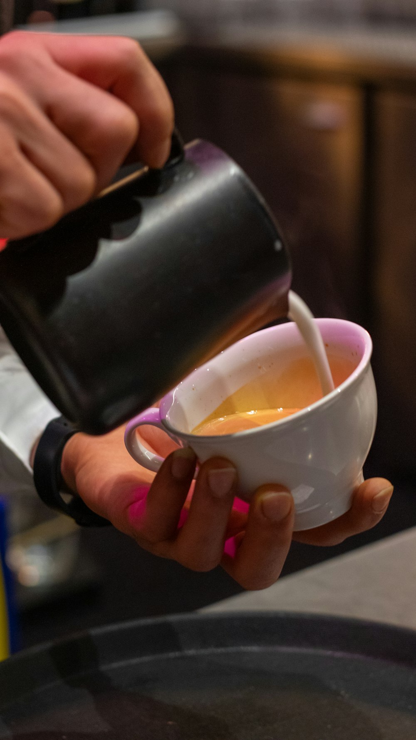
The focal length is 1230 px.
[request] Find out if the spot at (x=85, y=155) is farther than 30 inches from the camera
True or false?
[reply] false
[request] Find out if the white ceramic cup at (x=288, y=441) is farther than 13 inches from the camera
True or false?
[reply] true
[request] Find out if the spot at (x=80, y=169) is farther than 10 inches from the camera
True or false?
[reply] true
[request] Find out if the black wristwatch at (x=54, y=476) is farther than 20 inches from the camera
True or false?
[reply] true
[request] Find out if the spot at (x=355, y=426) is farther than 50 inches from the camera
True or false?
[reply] false
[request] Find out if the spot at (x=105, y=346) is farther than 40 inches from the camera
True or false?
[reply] false
